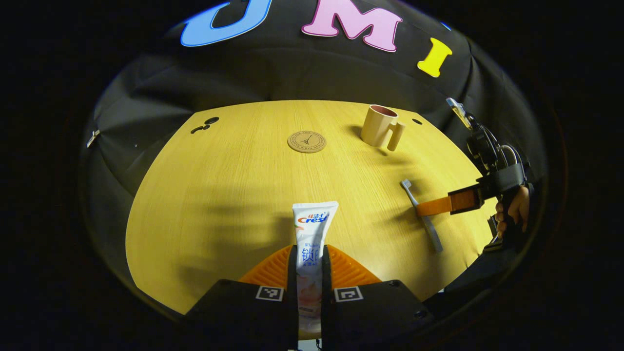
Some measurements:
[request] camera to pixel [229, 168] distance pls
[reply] roughly 28.7 centimetres
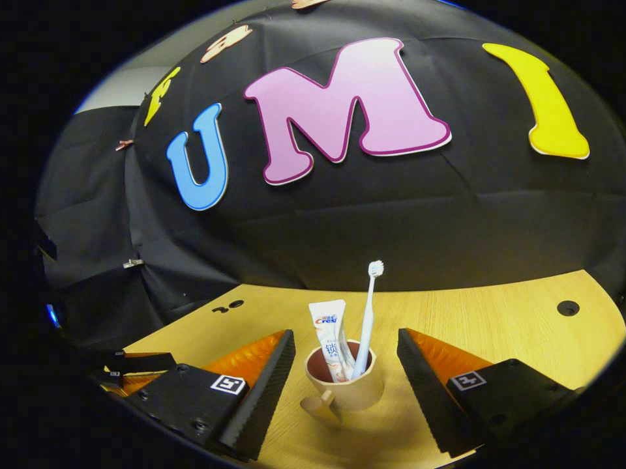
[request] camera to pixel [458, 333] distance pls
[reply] roughly 22.7 centimetres
